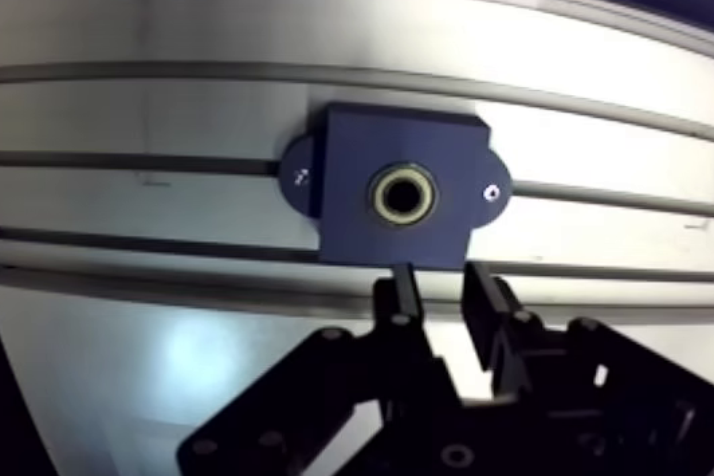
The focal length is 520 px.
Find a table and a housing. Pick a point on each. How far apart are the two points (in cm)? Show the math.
Table: pixel (118, 124), depth ≈ 24.5 cm
Housing: pixel (353, 152), depth ≈ 23.2 cm
Offset in the image plane ≈ 12.4 cm
Depth offset = 24.5 - 23.2 = 1.3 cm
Straight-line distance = √(offset in the image plane² + depth offset²) = √(12.4² + 1.3²) = 12.5 cm
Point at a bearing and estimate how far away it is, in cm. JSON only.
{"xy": [380, 193], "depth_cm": 23.8}
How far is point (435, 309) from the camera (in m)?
0.302
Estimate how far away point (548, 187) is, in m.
0.271
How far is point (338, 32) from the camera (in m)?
0.228
